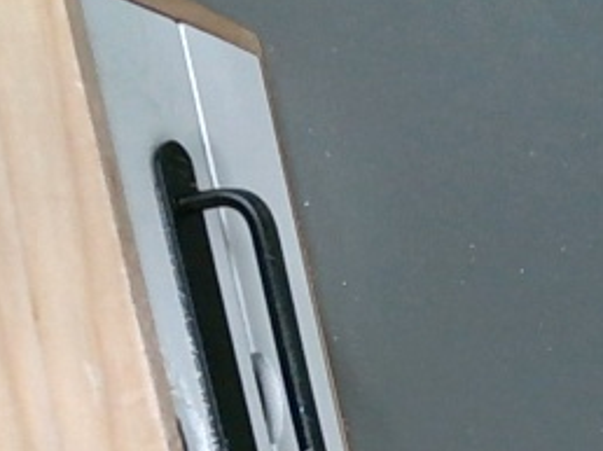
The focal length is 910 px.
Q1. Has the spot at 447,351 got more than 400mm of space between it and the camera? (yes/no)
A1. Yes.

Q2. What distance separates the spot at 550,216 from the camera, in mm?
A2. Depth: 458mm.

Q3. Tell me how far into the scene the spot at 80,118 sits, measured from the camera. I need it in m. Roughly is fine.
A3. The camera is 0.29m from the spot at 80,118.

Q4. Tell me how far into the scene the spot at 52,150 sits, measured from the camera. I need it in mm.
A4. 292mm.

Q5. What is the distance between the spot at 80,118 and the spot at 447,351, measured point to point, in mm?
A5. That's roughly 256mm.

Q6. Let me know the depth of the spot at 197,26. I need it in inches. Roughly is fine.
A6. Close to 16in.

